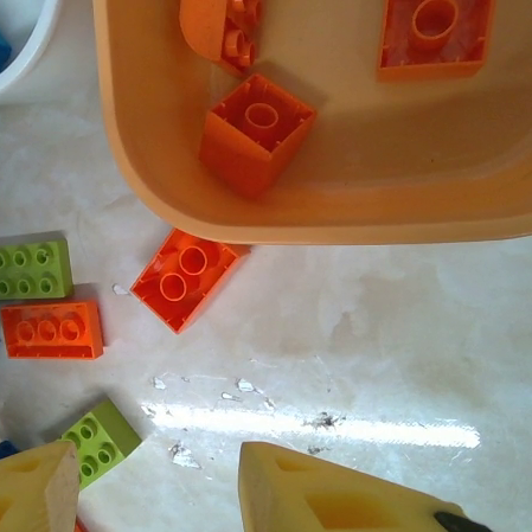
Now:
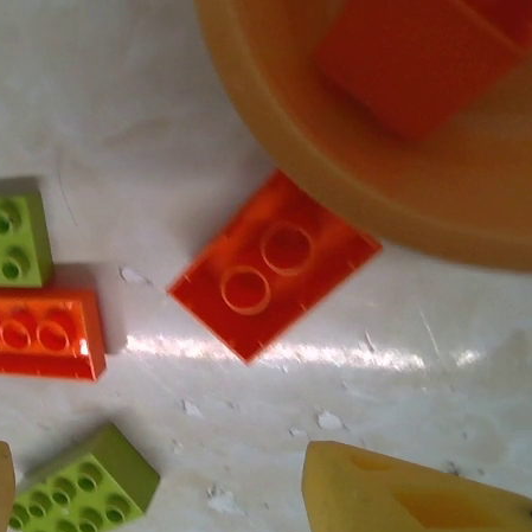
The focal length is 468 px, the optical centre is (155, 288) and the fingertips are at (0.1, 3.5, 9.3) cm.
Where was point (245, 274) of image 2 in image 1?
[172, 277]
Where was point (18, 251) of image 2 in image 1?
[50, 274]
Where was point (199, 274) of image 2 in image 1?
[147, 278]
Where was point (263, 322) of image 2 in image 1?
[184, 306]
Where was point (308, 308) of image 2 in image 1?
[206, 295]
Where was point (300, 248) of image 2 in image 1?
[200, 259]
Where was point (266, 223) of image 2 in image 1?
[180, 246]
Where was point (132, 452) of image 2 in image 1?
[121, 418]
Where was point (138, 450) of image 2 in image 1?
[126, 418]
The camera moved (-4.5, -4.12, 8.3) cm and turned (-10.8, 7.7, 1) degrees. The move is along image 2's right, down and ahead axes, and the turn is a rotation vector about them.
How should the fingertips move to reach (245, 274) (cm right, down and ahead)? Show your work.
In image 1: (172, 277)
Lens distortion: small
With the camera's turn undone = (172, 277) rotated by (10.8, -7.7, -1) degrees = (107, 187)
Parallax in x = 107 − 245 = -138 px
Pixels from centre = 107 − 155 = -48 px
Depth = (focal length × move right − pixels from centre × move ahead) / parallax = (468 × (-4.5) − (-48) × 8.3) / (-138) = (-2106 − (-398.4)) / (-138) = -1707.6 / (-138) = 12.4 cm
Right of the camera = (x − centre x) × depth / focal length = (245 − 155) × 12.4 / 468 = 2.4 cm
Down from the camera = (y − centre y) × depth / focal length = (274 − 288) × 12.4 / 468 = -0.4 cm
Offset = (right, down, depth) − fingertips = (2.4, -0.4, 12.4) − (0.1, 3.5, 9.3) = (2.3, -3.9, 3.1) cm
Between the fingers? no
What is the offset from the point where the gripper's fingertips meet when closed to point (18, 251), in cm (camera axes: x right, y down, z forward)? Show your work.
In image 1: (50, 274)
Lens distortion: small
With the camera's turn undone = (50, 274) rotated by (10.8, -7.7, -1) degrees = (-23, 184)
Parallax in y = 184 − 251 = -67 px
Pixels from centre = 184 − 288 = -104 px
Depth = (focal length × move down − pixels from centre × move ahead) / parallax = (468 × (-4.12) − (-104) × 8.3) / (-67) = (-1928.16 − (-863.2)) / (-67) = -1064.96 / (-67) = 15.9 cm
Right of the camera = (x − centre x) × depth / focal length = (18 − 155) × 15.9 / 468 = -4.7 cm
Down from the camera = (y − centre y) × depth / focal length = (251 − 288) × 15.9 / 468 = -1.3 cm
Offset = (right, down, depth) − fingertips = (-4.7, -1.3, 15.9) − (0.1, 3.5, 9.3) = (-4.8, -4.8, 6.6) cm
Between the fingers? no
